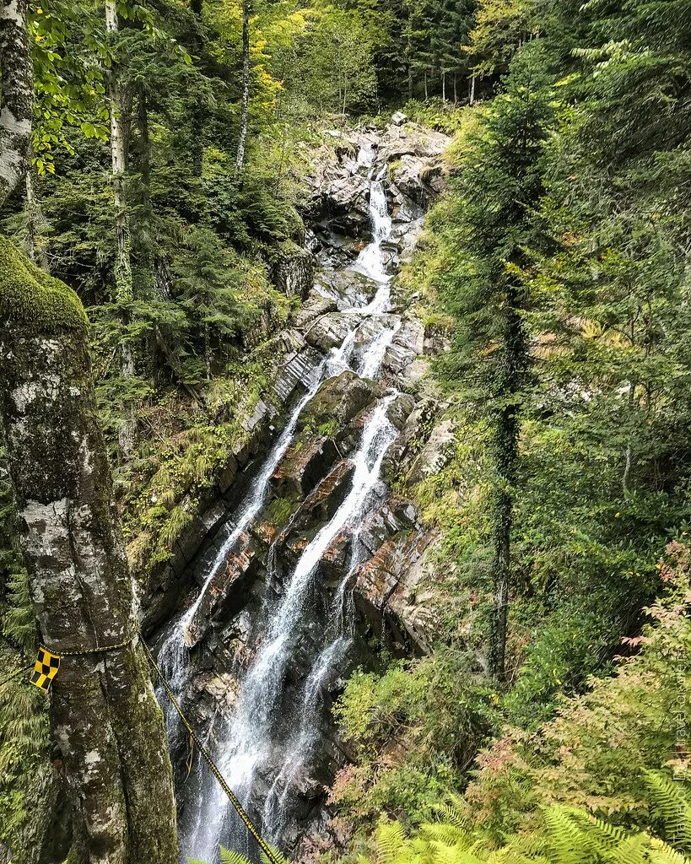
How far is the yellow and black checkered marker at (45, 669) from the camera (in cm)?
254.1
